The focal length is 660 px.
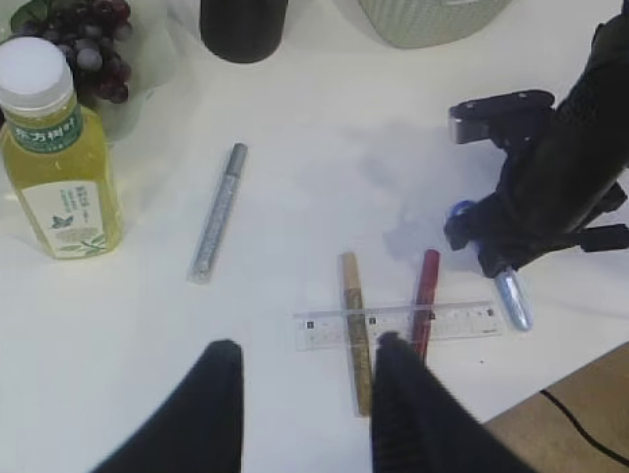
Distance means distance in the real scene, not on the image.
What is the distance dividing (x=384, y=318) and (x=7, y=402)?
284mm

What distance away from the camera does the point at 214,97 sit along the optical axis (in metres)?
0.596

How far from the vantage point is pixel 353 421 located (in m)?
0.503

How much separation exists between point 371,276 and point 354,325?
0.048 meters

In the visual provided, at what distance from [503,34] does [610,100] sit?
355mm

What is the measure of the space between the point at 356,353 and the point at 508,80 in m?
0.330

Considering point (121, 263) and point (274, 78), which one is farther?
point (274, 78)

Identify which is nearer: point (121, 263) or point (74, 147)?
point (74, 147)

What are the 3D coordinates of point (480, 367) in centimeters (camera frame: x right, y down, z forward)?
(13.2, 10.4, 53.8)

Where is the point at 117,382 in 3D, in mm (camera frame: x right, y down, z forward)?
(-143, 105, 483)

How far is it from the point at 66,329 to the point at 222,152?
194mm

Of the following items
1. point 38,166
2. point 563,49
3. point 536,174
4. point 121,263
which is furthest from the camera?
point 563,49

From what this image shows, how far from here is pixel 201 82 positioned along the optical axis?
1.969ft

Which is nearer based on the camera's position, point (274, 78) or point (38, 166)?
point (38, 166)

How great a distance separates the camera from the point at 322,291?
538 millimetres

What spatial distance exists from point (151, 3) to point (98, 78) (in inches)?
3.59

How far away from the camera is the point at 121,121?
1.748 ft

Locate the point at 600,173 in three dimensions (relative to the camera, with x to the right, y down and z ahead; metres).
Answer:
(0.170, -0.038, 0.400)

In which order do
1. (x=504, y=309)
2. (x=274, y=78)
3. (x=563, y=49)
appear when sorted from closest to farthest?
(x=504, y=309) → (x=274, y=78) → (x=563, y=49)

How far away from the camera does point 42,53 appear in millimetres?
344

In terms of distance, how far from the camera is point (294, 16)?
650 mm

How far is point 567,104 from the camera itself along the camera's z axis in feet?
1.293

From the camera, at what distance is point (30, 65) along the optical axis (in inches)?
13.39
